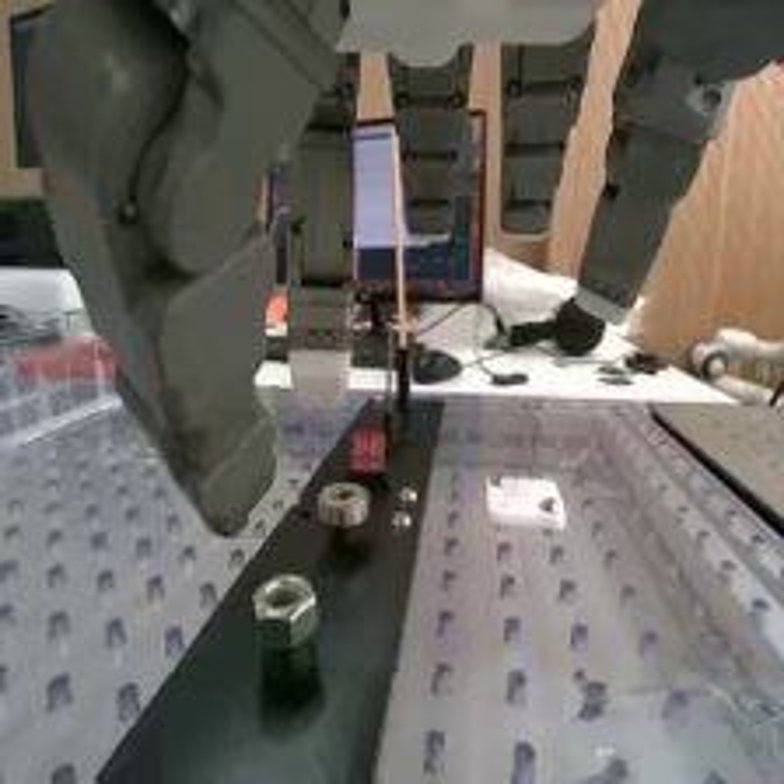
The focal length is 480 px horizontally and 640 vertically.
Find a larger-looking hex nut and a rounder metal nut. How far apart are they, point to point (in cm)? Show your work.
Larger-looking hex nut: pixel (288, 607), depth ≈ 14.8 cm
Rounder metal nut: pixel (344, 505), depth ≈ 21.0 cm
Difference across the image ≈ 1.7 cm
Depth difference = 21.0 - 14.8 = 6.2 cm
Straight-line distance = √(difference across the image² + depth difference²) = √(1.7² + 6.2²) = 6.4 cm
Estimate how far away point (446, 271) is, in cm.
106.8
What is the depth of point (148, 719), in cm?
13.5
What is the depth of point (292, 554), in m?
0.208
